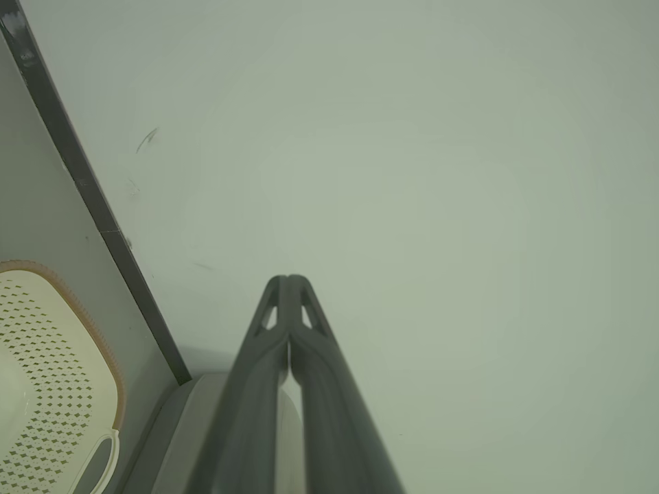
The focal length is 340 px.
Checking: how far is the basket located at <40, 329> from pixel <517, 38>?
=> roughly 72.1 cm
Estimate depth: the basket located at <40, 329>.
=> roughly 39.2 cm
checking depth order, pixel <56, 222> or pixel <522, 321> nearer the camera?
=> pixel <56, 222>
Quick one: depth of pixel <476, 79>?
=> roughly 46.4 cm
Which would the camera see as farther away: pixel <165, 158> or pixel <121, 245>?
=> pixel <121, 245>
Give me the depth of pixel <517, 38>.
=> roughly 43.5 cm
